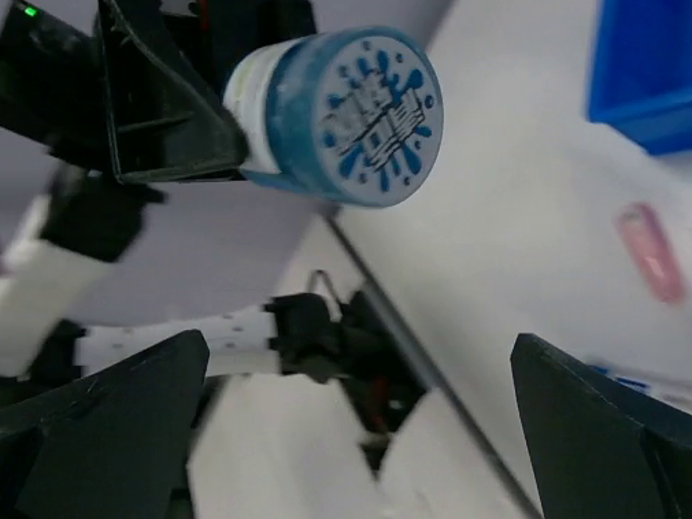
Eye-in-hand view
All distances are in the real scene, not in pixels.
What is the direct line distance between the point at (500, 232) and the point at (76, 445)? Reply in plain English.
In the real scene, the point at (500, 232) and the point at (76, 445) are separated by 20.0in, point to point.

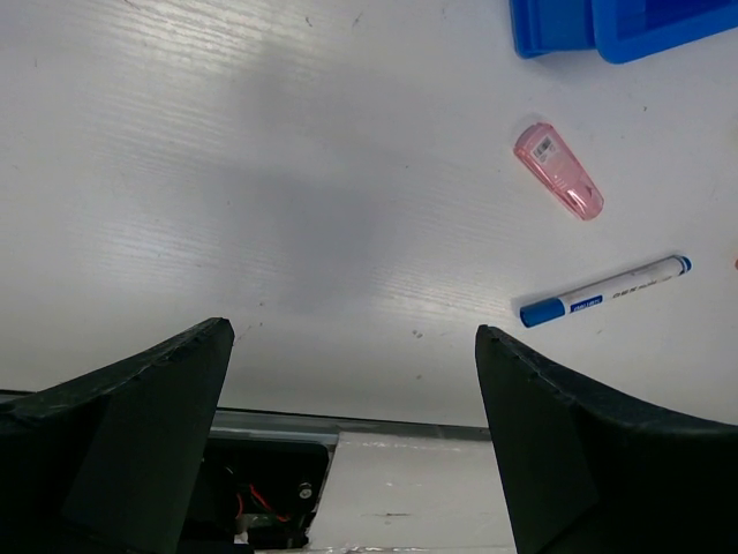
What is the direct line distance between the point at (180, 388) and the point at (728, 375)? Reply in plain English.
In the real scene, the point at (180, 388) and the point at (728, 375) are separated by 20.8in, point to point.

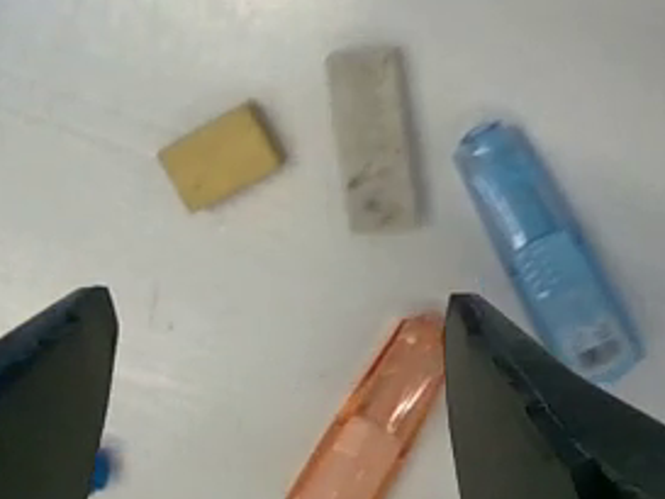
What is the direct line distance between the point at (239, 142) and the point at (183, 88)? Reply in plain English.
In the real scene, the point at (239, 142) and the point at (183, 88) are separated by 1.1in, point to point.

